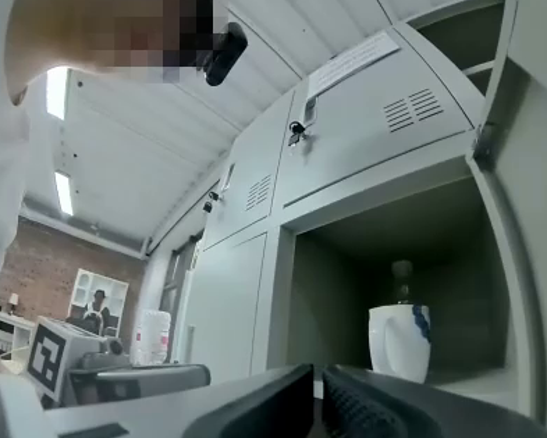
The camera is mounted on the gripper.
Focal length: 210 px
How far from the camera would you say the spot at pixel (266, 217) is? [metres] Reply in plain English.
Estimated at 0.35 m.

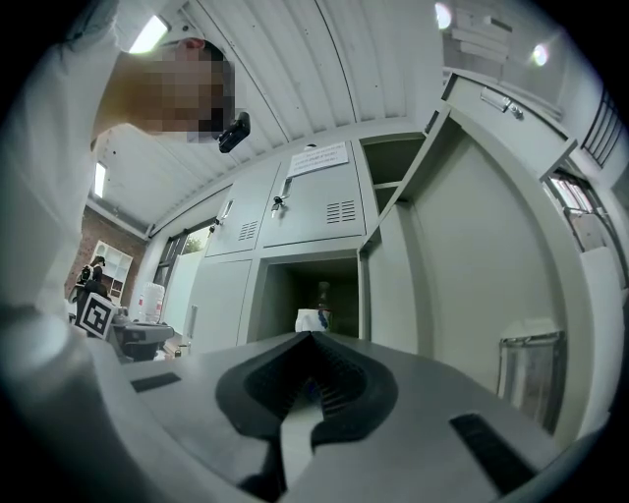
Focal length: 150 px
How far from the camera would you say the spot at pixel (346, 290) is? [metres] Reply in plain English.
Estimated at 0.66 m.

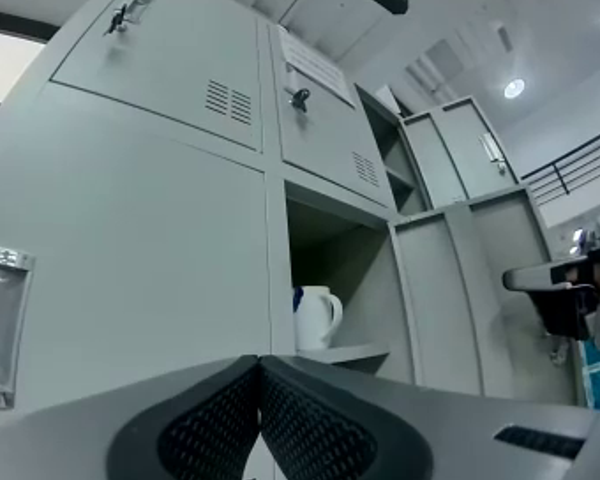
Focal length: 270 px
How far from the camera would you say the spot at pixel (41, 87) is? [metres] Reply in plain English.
Estimated at 0.16 m.

